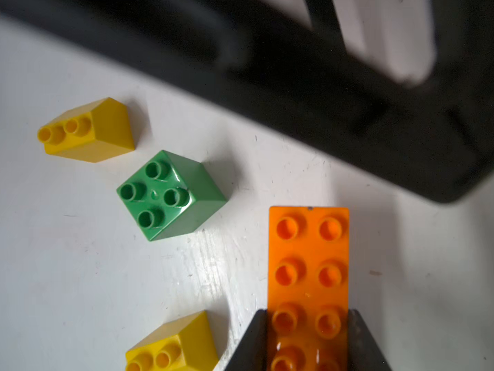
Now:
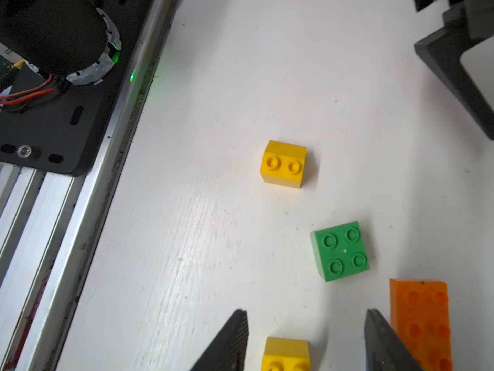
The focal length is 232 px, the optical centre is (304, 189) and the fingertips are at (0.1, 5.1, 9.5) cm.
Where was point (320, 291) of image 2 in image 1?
[202, 251]
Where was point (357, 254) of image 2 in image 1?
[169, 190]
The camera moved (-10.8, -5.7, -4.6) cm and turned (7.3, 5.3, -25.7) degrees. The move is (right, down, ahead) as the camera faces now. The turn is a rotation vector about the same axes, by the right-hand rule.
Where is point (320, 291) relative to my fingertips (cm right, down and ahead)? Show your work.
Match in image 1: (202, 251)
Lens distortion: small
Corrected for the turn = (202, 251) rotated by (-7.3, -5.3, 25.7) degrees = (147, 226)
Disparity in x = 147 - 320 = -173 px
Pixels from centre = 147 - 304 = -157 px
Depth = (focal length * move right - pixels from centre * move ahead) / disparity = (232 * (-10.8) - (-157) * (-4.6)) / (-173) = (-2505.6 - 722.2) / (-173) = -3227.8 / (-173) = 18.7 cm
Right of the camera ≈ 1.3 cm
Down from the camera ≈ 7.7 cm
Offset = (right, down, depth) - fingertips = (1.3, 7.7, 18.7) - (0.1, 5.1, 9.5) = (1.2, 2.6, 9.2) cm
If I closed now, would that point be between the fingertips? no
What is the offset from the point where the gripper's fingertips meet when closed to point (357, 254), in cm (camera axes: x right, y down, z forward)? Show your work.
Match in image 1: (169, 190)
Lens distortion: small
Corrected for the turn = (169, 190) rotated by (-7.3, -5.3, 25.7) degrees = (148, 153)
Disparity in x = 148 - 357 = -209 px
Pixels from centre = 148 - 304 = -156 px
Depth = (focal length * move right - pixels from centre * move ahead) / disparity = (232 * (-10.8) - (-156) * (-4.6)) / (-209) = (-2505.6 - 717.6) / (-209) = -3223.2 / (-209) = 15.4 cm
Right of the camera ≈ 3.6 cm
Down from the camera ≈ 4.1 cm
Offset = (right, down, depth) - fingertips = (3.6, 4.1, 15.4) - (0.1, 5.1, 9.5) = (3.5, -1.0, 5.9) cm
If I closed now, would that point be between the fingertips? no
